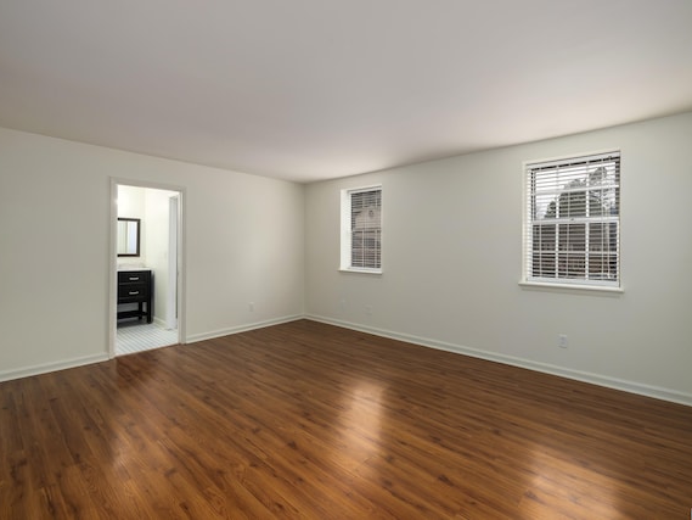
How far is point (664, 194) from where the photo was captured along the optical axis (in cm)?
322

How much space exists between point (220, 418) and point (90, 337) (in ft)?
7.64

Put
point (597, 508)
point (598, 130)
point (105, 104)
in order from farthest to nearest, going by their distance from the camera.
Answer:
point (598, 130) → point (105, 104) → point (597, 508)

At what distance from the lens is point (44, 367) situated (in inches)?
142

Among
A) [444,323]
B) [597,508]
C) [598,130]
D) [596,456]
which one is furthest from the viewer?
[444,323]

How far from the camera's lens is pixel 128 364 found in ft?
12.9

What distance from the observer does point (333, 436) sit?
2.50 m

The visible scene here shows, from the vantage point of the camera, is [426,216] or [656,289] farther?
[426,216]

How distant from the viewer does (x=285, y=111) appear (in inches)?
119

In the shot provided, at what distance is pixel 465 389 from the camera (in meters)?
3.40

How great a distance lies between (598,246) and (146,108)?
14.4 ft

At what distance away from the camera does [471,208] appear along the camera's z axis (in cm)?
441

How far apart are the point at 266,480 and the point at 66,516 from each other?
0.98m

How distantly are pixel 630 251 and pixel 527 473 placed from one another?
2400 millimetres

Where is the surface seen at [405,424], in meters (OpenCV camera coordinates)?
(0.45, 1.24, 2.70)

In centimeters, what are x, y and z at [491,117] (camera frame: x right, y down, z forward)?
(129, -126, 320)

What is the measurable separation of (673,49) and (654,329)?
91.8 inches

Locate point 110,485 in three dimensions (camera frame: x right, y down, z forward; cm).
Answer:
(-132, 126, 194)

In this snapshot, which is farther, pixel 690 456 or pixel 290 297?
pixel 290 297

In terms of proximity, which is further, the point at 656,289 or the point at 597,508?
the point at 656,289

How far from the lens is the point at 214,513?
1.75 m

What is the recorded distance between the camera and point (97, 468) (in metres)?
2.08

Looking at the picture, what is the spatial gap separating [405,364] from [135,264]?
4.99 meters
